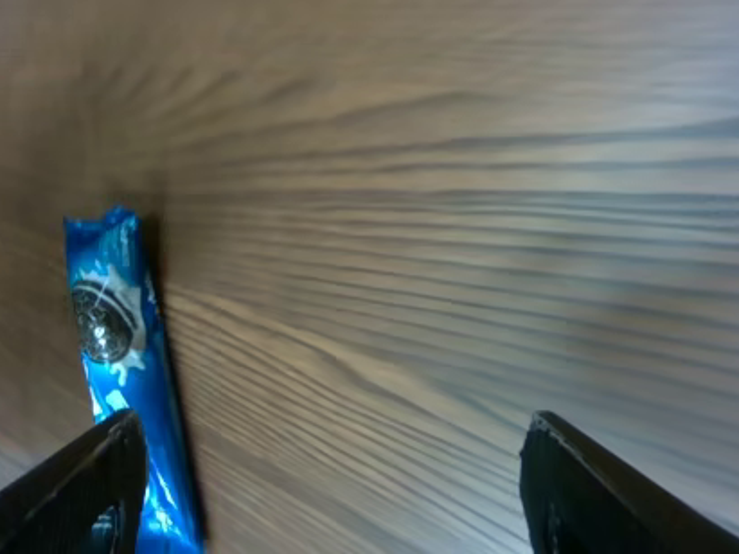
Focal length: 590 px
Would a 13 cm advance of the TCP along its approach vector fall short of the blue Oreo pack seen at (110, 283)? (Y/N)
Y
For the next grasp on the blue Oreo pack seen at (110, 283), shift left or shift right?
Confirmed: left.
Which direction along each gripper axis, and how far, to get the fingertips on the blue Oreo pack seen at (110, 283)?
Go 11.5 cm to the left, 8.0 cm down and 18.9 cm forward.
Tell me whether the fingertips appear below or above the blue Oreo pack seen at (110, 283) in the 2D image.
The fingertips appear below the blue Oreo pack seen at (110, 283) in the 2D image.
